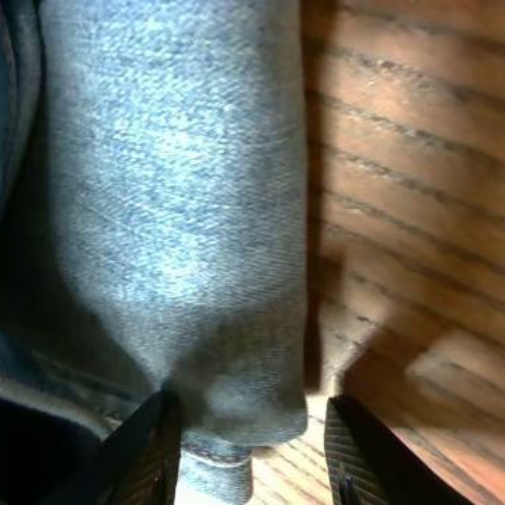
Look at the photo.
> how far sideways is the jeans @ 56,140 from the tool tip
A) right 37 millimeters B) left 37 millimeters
B
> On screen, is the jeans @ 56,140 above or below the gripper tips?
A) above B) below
A
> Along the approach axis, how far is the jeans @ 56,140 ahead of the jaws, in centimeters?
1.6 centimeters.
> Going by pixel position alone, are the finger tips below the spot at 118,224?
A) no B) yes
B
